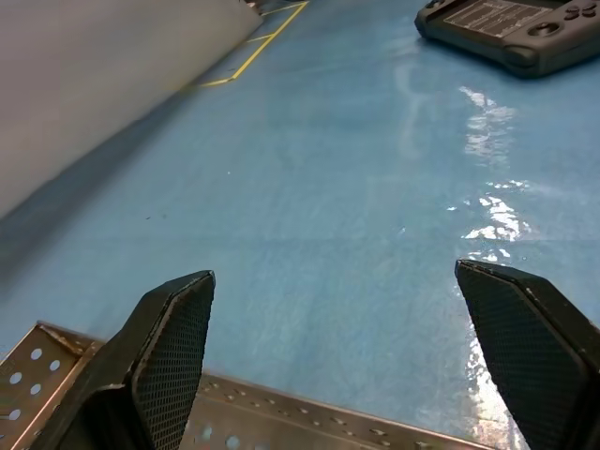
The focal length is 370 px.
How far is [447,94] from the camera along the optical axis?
35.8 cm

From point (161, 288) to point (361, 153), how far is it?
0.914 feet

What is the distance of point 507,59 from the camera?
1.066 ft

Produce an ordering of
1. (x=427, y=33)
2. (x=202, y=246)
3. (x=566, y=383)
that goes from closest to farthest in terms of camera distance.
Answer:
(x=566, y=383) < (x=202, y=246) < (x=427, y=33)

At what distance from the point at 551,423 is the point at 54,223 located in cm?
52.1

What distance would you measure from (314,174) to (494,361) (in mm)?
263

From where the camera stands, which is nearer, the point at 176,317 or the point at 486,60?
the point at 176,317

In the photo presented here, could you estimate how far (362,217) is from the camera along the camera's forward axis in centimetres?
27.4

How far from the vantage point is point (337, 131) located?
1.245 feet

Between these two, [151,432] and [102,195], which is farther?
[102,195]

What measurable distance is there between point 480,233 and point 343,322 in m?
0.100

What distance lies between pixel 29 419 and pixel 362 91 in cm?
41.2

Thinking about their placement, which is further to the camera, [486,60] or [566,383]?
[486,60]

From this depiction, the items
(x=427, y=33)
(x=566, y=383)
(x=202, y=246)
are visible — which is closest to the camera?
(x=566, y=383)

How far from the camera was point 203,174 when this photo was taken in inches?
16.02

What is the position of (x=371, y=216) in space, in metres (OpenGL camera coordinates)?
(0.052, 0.008, -0.272)

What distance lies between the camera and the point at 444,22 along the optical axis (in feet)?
1.353

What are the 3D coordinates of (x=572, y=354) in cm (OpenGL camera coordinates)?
(4.5, -2.1, -6.1)

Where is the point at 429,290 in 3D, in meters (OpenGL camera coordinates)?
(0.074, -0.036, -0.213)

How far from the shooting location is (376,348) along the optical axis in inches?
7.80

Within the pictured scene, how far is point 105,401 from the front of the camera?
0.190ft

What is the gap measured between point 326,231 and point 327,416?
14.4 centimetres

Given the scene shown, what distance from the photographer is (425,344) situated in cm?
19.0
